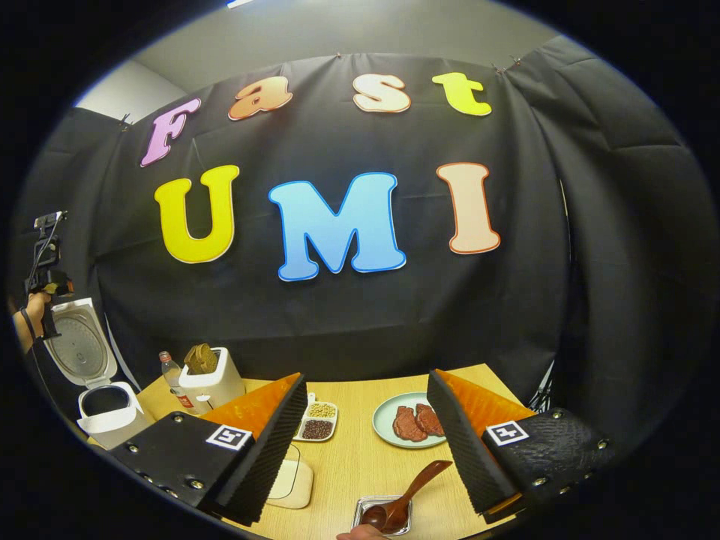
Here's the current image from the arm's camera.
Pixel 502,169 or pixel 206,402: which one is nearer the camera? pixel 206,402
Give me the range from the camera to pixel 497,337. about 66.3 cm
what depth is pixel 478,235 at about 61.5 cm
In this picture, how far from the camera is pixel 481,349? about 67.2 cm
